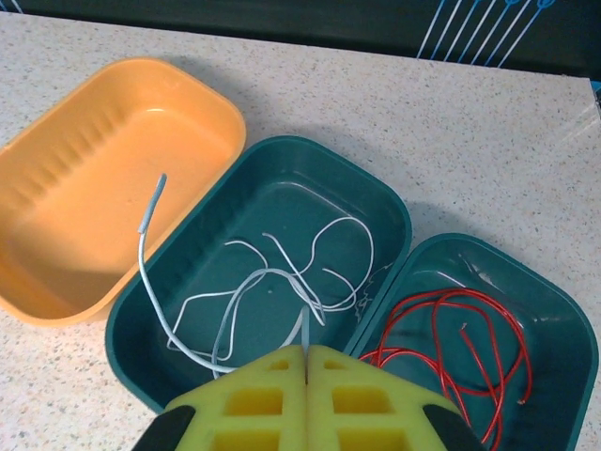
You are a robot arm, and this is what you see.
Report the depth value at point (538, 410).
29.7 cm
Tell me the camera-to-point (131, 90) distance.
37.3 cm
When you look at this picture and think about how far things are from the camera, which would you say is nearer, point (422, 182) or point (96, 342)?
point (96, 342)
